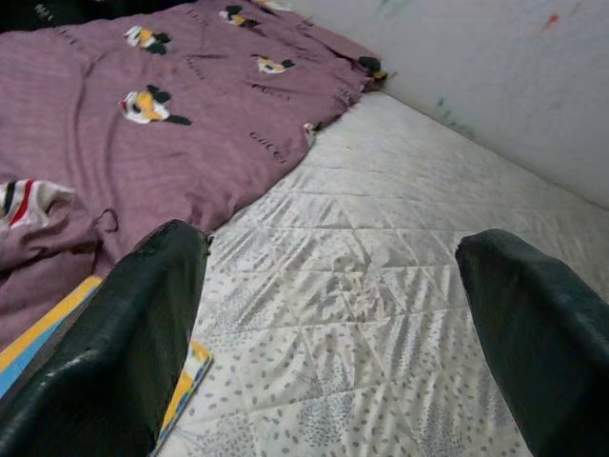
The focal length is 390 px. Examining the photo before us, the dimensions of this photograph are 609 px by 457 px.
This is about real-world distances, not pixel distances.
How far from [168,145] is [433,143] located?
82.3 cm

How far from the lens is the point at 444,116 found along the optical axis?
4.430ft

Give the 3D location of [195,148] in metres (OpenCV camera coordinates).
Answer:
(-0.200, -0.143, 0.714)

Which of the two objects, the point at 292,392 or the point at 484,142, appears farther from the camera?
the point at 484,142

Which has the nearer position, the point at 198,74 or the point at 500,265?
the point at 500,265

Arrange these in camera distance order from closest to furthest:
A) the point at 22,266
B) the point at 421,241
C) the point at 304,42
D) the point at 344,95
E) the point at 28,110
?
1. the point at 22,266
2. the point at 28,110
3. the point at 421,241
4. the point at 344,95
5. the point at 304,42

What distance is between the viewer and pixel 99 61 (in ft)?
2.73

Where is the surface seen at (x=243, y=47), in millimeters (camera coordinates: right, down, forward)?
(-178, -520, 1126)

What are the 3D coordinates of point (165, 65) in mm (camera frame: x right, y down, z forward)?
(-327, -377, 908)

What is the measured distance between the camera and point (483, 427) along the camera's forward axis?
0.52 meters

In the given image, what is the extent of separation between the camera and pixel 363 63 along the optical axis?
124.9 centimetres

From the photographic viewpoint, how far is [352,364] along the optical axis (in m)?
0.52

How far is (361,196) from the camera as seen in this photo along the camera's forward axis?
829mm

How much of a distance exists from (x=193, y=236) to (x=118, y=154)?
24.19 inches

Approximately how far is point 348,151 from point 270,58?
1.335ft

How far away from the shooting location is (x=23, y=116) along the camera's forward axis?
2.060 ft

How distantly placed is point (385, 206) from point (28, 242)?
0.64 m

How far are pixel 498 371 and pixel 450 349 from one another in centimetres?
57.2

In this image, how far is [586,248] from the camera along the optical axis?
1.03m

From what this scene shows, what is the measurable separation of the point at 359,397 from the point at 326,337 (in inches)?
3.45

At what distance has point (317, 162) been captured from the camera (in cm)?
86.7

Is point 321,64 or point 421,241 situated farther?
point 321,64

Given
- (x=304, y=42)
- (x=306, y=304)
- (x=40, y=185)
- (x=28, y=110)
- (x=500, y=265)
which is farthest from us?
(x=304, y=42)
